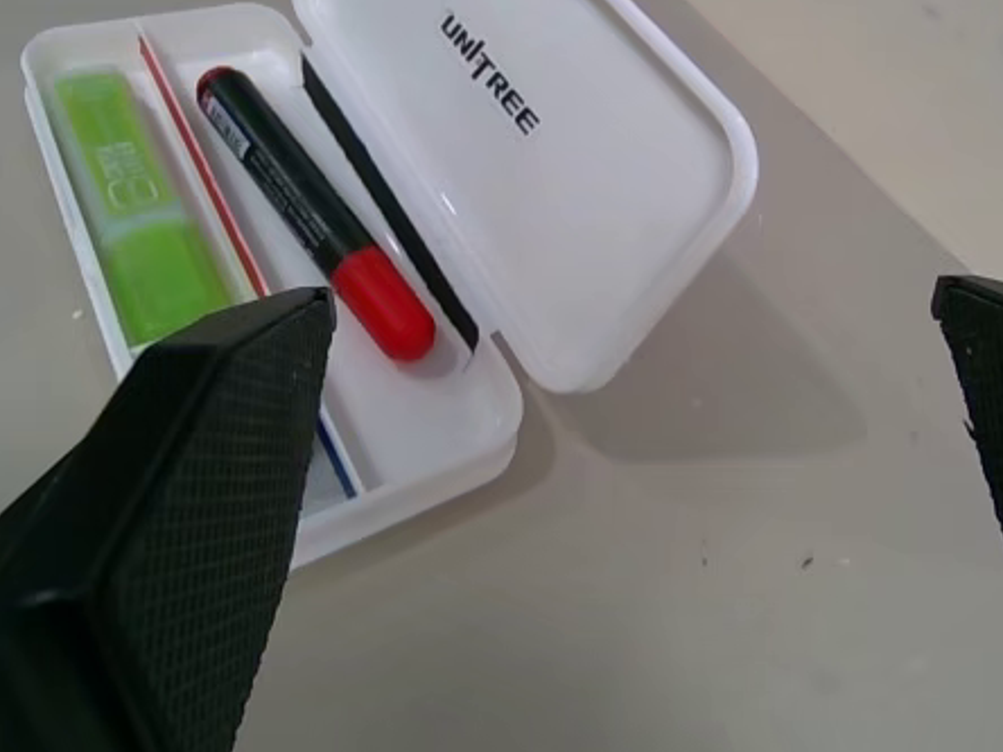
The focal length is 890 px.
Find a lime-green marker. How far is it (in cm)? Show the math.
Location: (163, 278)
Edge pixels: (85, 217), (171, 183)
Apparent size = sqrt((171 - 85)^2 + (217 - 183)^2) = 92 px
Physical size: about 2.4 cm
Distance from the camera = focal length * physical size / apparent size = 890 * 2.4 / 92 = 23.2 cm
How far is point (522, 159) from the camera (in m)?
0.225
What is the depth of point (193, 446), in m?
0.065
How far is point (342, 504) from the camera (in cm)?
20.3
